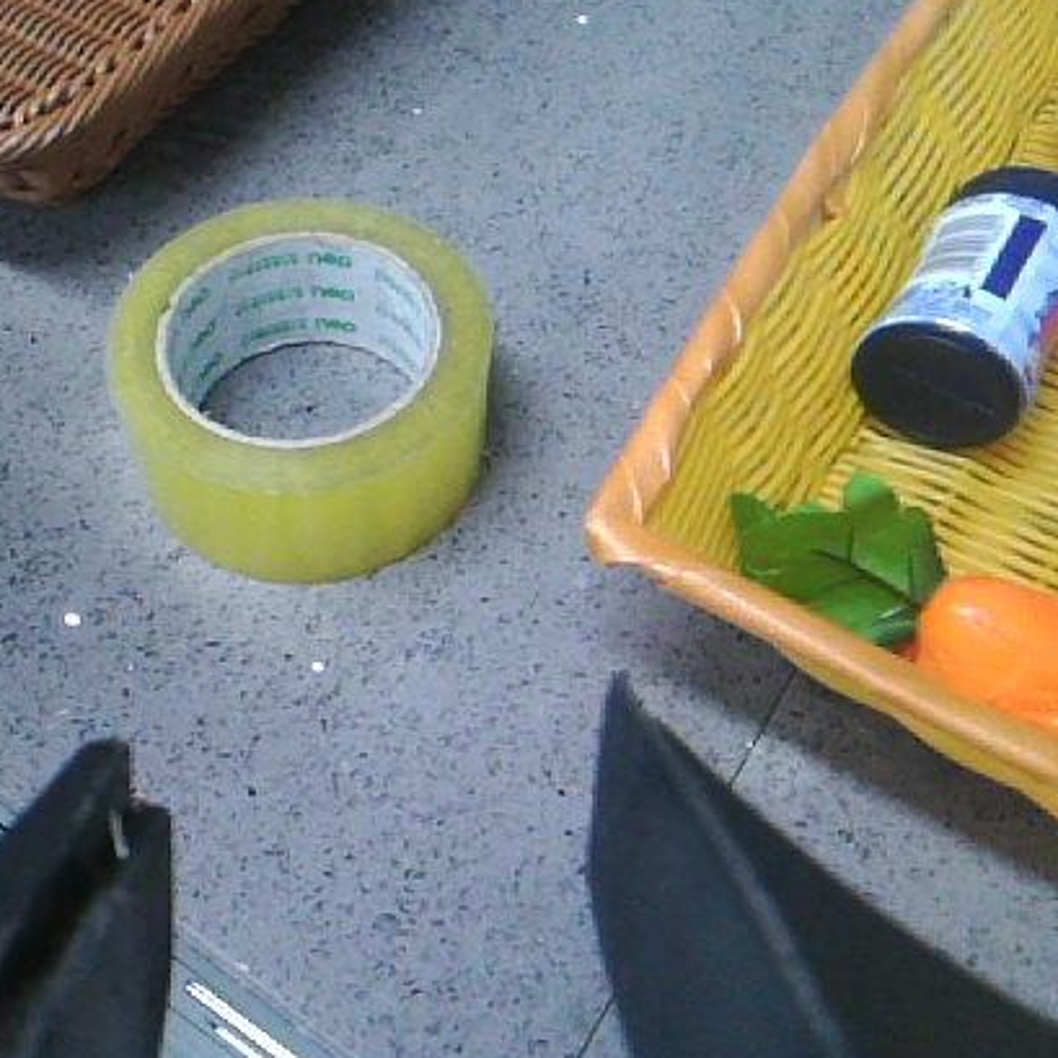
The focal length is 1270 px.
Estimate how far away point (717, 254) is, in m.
0.438
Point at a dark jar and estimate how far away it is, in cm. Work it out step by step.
Position in the image: (976, 314)
Edge pixels: (917, 263), (1050, 347)
Size in the image = sqrt((1050 - 917)^2 + (347 - 263)^2) = 157 px
True size ≈ 4.2 cm
Distance from the camera = focal length * true size / size in the image = 1270 * 4.2 / 157 = 34.0 cm
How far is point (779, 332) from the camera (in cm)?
34.8
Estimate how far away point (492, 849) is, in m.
0.324
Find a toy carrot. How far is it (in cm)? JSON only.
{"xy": [1054, 660], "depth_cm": 29.4}
